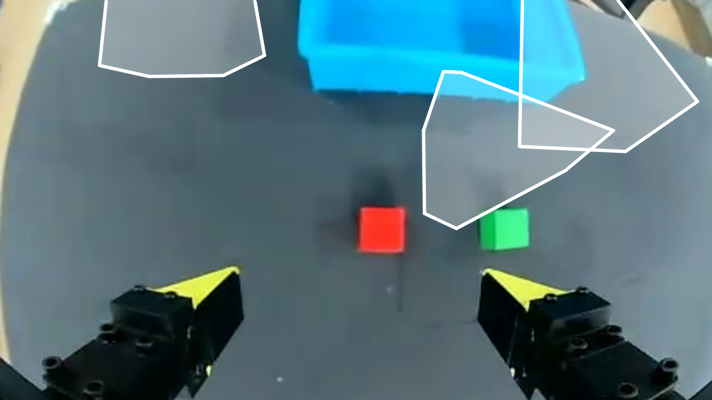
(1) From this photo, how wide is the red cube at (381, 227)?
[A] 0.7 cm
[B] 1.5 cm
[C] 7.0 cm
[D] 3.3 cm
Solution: [D] 3.3 cm
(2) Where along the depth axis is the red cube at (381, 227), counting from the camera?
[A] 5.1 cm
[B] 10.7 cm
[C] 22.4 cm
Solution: [C] 22.4 cm
